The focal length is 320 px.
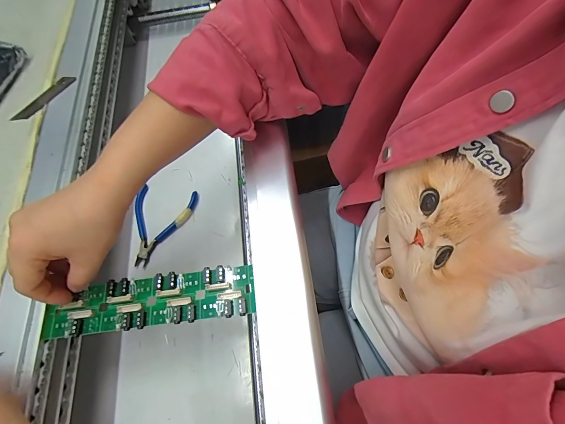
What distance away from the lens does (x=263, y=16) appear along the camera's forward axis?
0.809ft

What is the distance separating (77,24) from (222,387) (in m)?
0.512

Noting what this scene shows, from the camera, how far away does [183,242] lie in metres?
0.417

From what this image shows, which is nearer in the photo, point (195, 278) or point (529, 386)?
point (529, 386)

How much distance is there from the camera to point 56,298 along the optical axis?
25.9 cm

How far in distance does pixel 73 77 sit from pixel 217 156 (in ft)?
0.638

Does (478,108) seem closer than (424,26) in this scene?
Yes

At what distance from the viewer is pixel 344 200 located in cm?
40.3

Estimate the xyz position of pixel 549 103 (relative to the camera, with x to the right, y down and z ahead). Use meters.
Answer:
(0.139, -0.056, 0.165)

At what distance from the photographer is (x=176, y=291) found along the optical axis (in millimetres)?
274

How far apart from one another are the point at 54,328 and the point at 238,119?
0.239 meters

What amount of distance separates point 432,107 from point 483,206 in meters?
0.073

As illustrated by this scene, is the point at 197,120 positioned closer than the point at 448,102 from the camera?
No

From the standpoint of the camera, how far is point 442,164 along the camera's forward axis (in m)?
0.226

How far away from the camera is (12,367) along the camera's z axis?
0.832ft

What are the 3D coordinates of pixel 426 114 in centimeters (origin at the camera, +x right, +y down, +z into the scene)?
(9.9, -6.7, 21.7)

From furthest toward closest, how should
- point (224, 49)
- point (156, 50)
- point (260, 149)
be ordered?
point (156, 50) > point (260, 149) > point (224, 49)

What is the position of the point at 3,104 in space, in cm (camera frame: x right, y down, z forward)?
(-32.9, -12.6, 37.3)

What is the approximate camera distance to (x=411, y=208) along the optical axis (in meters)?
0.246

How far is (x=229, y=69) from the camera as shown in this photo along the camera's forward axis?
0.822 ft

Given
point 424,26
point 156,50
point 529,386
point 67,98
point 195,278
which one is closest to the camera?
point 529,386

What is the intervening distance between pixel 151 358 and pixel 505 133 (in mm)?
387

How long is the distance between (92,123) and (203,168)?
0.463 ft
